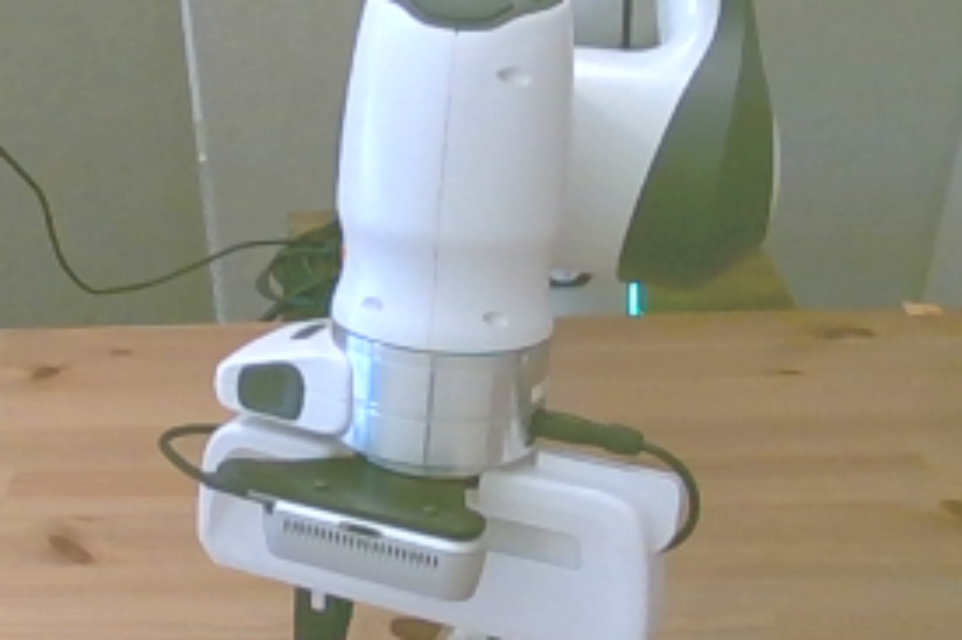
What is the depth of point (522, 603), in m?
0.546
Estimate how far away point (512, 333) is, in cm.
50.7
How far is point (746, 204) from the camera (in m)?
0.550
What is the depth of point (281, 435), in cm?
55.8
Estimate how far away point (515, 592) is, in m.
0.546
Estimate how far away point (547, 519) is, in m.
0.530
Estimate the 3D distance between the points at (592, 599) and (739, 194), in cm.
17.2
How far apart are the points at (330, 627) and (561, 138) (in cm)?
23.6
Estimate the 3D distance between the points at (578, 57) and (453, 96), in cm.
12.0
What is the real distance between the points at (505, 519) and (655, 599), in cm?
6.8
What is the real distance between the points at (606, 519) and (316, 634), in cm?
15.2
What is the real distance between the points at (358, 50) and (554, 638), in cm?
23.9
